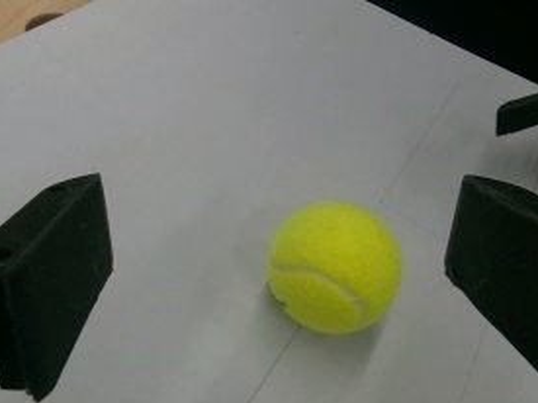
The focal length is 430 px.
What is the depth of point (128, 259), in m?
0.238
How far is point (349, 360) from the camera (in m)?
0.228
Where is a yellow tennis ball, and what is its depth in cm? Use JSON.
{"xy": [333, 253], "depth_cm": 18.9}
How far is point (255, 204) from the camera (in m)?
0.275
